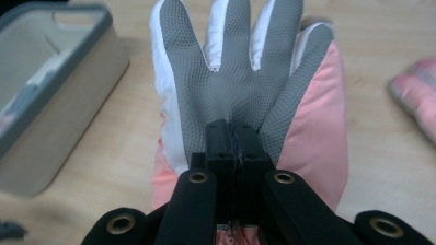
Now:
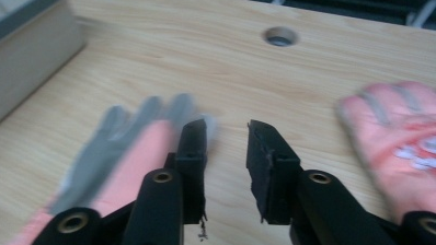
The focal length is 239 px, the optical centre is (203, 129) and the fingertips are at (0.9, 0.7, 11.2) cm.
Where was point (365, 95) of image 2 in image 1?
[415, 73]
